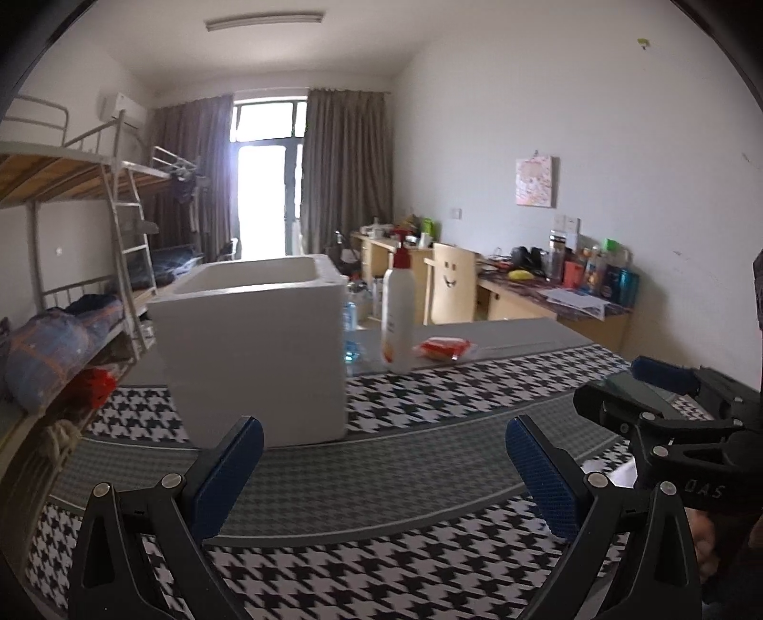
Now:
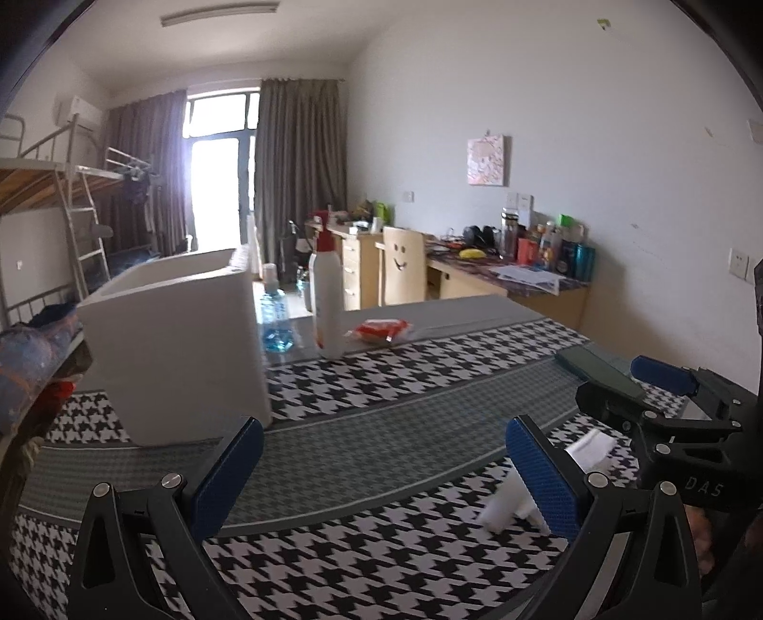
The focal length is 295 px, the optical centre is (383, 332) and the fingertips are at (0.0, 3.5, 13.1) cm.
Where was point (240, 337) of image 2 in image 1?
[326, 348]
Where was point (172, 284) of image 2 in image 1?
[259, 290]
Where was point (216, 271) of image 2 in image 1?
[308, 281]
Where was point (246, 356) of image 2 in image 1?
[332, 368]
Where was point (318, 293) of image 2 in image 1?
[392, 308]
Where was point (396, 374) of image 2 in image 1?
[463, 392]
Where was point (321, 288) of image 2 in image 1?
[396, 304]
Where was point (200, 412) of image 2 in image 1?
[275, 419]
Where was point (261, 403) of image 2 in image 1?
[340, 415]
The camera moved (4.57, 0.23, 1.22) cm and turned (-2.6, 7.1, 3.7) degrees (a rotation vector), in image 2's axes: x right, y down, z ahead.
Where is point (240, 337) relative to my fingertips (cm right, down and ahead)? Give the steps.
In image 1: (326, 348)
Lens distortion: too large to triangulate
Estimated depth ~ 22.2 cm
Right of the camera ~ -11.8 cm
Down from the camera ~ 0.4 cm
From the fingertips = (right, down, depth) - fingertips = (-11.8, 0.4, 22.2) - (0.0, 3.5, 13.1) = (-11.8, -3.1, 9.1) cm
Between the fingers? no
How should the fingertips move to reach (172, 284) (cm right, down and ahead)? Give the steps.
In image 1: (259, 290)
Lens distortion: too large to triangulate
Estimated depth ~ 18.0 cm
Right of the camera ~ -16.1 cm
Down from the camera ~ -3.6 cm
From the fingertips = (right, down, depth) - fingertips = (-16.1, -3.6, 18.0) - (0.0, 3.5, 13.1) = (-16.1, -7.1, 4.9) cm
Between the fingers? no
